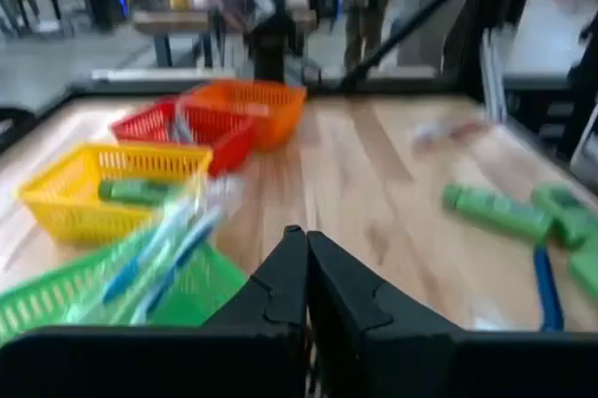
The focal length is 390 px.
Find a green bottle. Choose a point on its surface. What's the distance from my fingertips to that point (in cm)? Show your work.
Where the fingertips would meet: at (305, 256), depth: about 11.0 cm
Green bottle: at (487, 207), depth: about 37.4 cm
Forward = object depth - fingertip depth = 37.4 - 11.0 = 26.4 cm
Right of the fingertips: about 20.4 cm
Down from the fingertips: about -0.1 cm
Straight-line distance = sqrt(forward^2 + right^2 + down^2) = sqrt(26.4^2 + 20.4^2 + (-0.1)^2) = 33.4 cm
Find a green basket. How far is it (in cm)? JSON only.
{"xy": [32, 307], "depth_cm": 25.1}
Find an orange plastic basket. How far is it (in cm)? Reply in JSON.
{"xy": [271, 101], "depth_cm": 60.9}
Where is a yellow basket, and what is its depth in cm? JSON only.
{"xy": [84, 220], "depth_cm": 34.2}
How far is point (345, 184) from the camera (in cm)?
46.2
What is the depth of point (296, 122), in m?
0.587
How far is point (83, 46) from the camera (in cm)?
508.9
